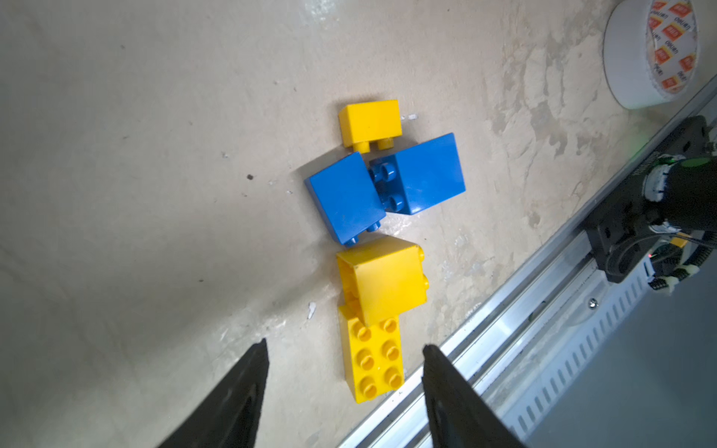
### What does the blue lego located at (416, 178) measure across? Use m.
0.031 m

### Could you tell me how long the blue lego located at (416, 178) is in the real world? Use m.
0.047 m

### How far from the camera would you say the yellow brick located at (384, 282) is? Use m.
0.130 m

